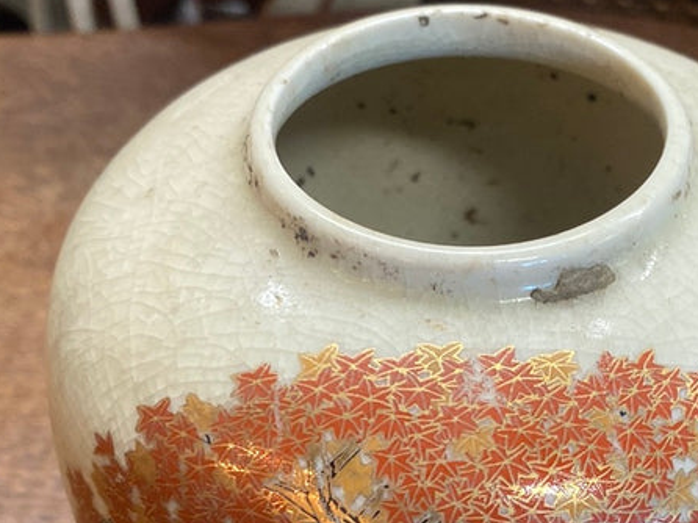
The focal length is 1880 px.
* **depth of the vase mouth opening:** 15.6 inches
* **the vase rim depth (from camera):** 11.3 inches
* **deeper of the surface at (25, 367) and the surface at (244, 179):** the surface at (25, 367)
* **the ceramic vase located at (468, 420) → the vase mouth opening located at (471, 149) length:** 4.9 inches
